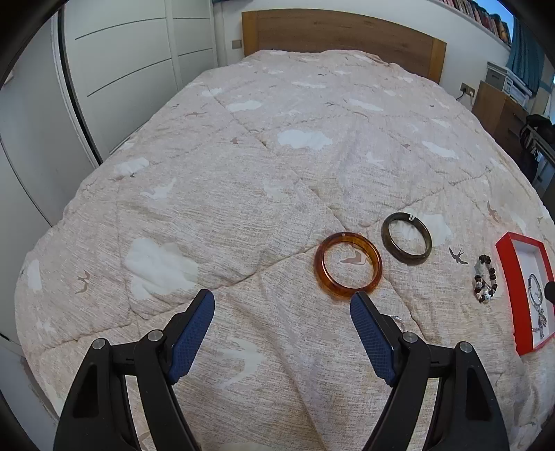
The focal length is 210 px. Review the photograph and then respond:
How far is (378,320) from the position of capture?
3.33 inches

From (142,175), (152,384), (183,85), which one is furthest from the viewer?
(183,85)

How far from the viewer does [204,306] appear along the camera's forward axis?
0.10 meters

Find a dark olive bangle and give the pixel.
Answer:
(385, 236)

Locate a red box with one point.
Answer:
(530, 263)

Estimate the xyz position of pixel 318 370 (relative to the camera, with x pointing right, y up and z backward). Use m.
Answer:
(0.034, -0.123, -0.167)

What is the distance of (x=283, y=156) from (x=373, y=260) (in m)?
0.22

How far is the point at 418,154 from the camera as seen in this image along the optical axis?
0.38m

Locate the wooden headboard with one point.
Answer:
(340, 31)

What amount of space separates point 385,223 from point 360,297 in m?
0.18

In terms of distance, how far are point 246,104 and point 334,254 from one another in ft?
1.67

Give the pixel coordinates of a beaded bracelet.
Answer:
(484, 295)

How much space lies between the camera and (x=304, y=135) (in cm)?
38.6

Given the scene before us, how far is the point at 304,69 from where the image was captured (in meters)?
0.80

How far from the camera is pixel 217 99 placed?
0.57m

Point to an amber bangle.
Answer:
[320, 269]

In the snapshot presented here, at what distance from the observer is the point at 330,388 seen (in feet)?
0.52

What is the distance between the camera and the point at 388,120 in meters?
0.48

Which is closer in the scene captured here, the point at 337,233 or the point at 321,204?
the point at 337,233

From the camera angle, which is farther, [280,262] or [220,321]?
[280,262]

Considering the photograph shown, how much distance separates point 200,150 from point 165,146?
0.337 ft

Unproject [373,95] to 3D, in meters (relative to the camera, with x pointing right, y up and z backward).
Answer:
(0.344, 0.533, -0.627)
